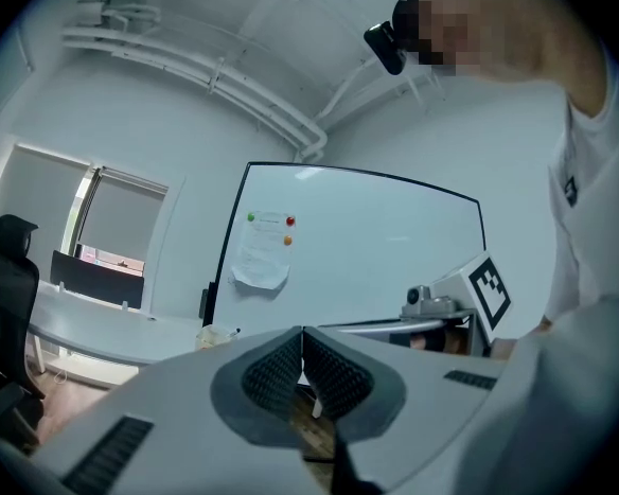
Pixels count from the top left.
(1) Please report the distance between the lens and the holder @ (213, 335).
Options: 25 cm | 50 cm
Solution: 50 cm
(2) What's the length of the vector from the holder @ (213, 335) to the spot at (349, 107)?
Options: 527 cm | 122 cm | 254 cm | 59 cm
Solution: 254 cm
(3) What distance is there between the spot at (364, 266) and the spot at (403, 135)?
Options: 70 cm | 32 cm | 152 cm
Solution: 152 cm
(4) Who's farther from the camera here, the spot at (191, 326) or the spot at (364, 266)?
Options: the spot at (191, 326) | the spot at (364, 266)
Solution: the spot at (191, 326)
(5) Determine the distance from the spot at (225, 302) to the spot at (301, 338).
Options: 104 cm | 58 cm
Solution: 58 cm
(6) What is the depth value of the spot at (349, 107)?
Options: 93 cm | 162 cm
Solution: 162 cm
